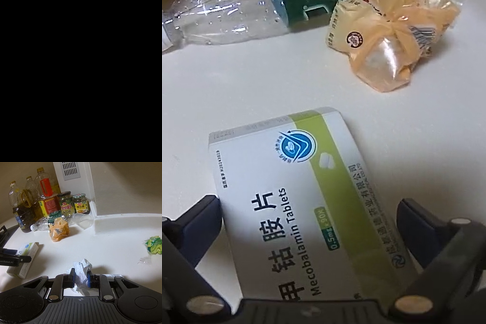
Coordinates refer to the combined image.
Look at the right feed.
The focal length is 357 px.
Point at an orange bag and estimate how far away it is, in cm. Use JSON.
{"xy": [391, 39], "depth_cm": 22.7}
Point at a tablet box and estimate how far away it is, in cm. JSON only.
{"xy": [300, 197], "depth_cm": 15.1}
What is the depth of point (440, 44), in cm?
28.4
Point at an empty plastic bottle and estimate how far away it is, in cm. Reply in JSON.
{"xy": [224, 15], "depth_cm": 27.4}
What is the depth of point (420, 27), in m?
0.223
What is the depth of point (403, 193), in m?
0.191
